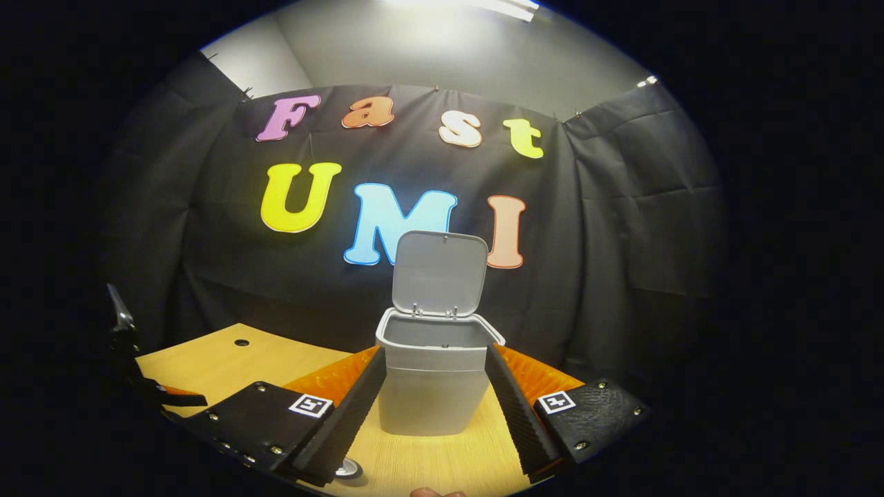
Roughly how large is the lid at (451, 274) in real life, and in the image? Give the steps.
True size ≈ 19.0 cm
Opposite edges: (394, 269), (483, 278)
Size in the image = √((483 - 394)² + (278 - 269)²) = 89 px
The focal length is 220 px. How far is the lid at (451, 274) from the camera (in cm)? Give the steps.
Distance from the camera = focal length · true size / size in the image = 220 · 19.0 / 89 = 47.0 cm
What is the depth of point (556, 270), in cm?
81.1
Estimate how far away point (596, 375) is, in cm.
60.9
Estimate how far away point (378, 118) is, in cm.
70.8
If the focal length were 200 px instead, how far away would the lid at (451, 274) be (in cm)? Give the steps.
Distance from the camera = focal length · true size / size in the image = 200 · 19.0 / 89 = 42.7 cm
